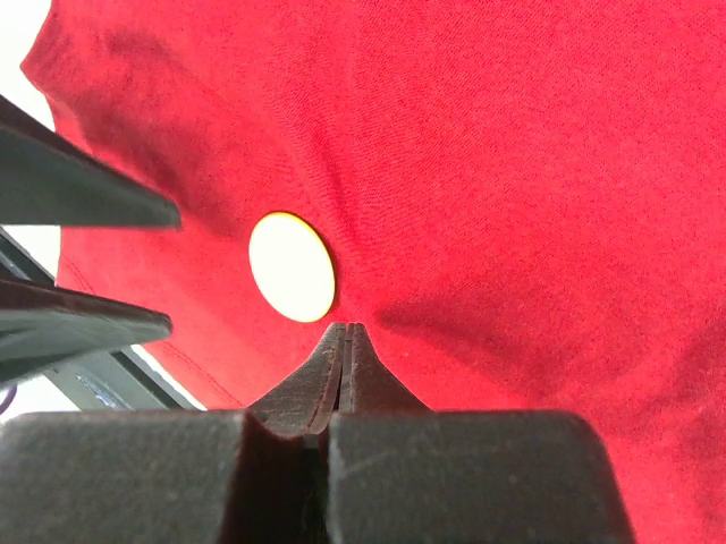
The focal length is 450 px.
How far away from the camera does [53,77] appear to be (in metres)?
0.195

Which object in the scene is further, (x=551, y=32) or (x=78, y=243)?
(x=78, y=243)

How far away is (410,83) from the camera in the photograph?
11.8 centimetres

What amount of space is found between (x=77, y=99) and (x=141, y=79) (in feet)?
0.156

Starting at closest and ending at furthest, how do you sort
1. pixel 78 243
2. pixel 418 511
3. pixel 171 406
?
pixel 418 511
pixel 78 243
pixel 171 406

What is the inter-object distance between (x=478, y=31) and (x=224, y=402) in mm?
226

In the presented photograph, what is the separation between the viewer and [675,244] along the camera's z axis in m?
0.104

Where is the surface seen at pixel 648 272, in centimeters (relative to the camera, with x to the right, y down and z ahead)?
(7.0, 0.0, 10.9)

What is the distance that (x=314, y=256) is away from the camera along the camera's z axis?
0.162 meters

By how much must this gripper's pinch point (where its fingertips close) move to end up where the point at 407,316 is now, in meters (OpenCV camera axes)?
(0.021, -0.005, 0.006)

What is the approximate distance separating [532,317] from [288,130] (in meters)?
0.096

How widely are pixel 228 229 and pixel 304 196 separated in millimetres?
45

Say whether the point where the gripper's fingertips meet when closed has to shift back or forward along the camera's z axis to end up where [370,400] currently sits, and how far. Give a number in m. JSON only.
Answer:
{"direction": "back", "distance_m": 0.066}

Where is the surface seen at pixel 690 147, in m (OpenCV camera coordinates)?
(0.069, -0.027, 0.094)

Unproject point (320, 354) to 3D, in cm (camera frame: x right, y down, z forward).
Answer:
(-1.1, 2.0, 11.2)

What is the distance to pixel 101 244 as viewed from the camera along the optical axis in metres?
0.242

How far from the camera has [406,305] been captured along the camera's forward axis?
6.04 inches

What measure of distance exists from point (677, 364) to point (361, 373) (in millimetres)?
85

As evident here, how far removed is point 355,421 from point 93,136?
22.0 cm

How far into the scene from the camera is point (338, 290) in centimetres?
16.7

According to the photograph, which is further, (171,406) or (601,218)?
(171,406)

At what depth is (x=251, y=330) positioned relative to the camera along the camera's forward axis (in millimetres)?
208

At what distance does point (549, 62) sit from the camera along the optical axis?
0.328 feet

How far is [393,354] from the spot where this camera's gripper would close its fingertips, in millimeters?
27

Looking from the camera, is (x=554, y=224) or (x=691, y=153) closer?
(x=691, y=153)

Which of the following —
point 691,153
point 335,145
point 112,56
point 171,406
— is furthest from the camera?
point 171,406

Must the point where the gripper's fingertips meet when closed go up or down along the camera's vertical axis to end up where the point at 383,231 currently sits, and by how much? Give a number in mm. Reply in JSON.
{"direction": "up", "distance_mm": 33}
